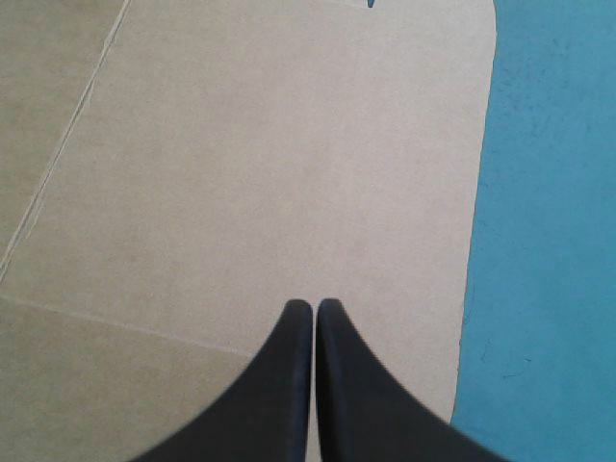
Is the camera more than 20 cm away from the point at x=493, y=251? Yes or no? yes
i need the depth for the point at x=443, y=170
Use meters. 0.335 m
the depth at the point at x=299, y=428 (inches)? 2.7 in
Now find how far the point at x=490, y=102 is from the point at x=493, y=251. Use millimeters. 116 mm
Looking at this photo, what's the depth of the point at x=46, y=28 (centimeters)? 35.3 cm
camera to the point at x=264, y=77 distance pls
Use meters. 0.352 m
